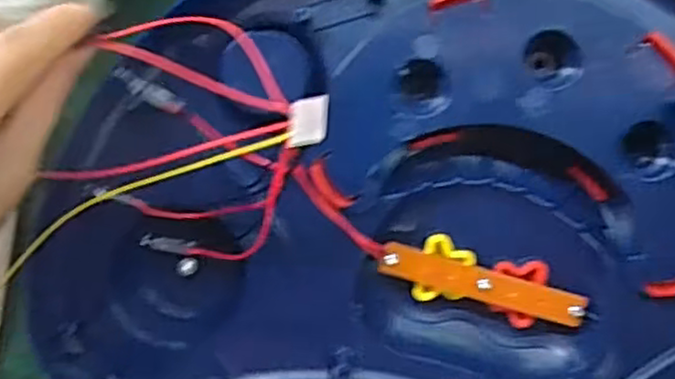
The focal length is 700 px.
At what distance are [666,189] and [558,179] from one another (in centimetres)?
4.0

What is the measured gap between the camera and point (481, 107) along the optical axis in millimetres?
270

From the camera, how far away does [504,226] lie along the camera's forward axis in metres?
0.315

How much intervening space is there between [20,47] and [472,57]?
0.522 feet

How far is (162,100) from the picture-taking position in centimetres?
26.9

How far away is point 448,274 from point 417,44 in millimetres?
92

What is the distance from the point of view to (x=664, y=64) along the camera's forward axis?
0.870 feet

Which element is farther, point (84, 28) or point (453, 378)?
point (453, 378)

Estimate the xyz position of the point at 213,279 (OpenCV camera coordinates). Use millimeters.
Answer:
(-52, 37, 293)

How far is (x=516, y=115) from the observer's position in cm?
27.1

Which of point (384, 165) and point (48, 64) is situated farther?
point (384, 165)

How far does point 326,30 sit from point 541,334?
14.9 cm

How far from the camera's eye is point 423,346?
0.287 metres

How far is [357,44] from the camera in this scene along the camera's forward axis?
274 millimetres

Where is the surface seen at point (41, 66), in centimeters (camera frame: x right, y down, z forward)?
(-9.5, -4.0, 22.2)

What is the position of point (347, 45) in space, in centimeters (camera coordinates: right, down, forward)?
(0.4, -5.7, 27.5)

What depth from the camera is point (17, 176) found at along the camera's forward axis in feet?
0.770

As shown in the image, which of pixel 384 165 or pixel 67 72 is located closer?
pixel 67 72

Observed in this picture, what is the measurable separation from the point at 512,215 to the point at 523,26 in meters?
0.089

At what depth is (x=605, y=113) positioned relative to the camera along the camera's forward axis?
0.270m
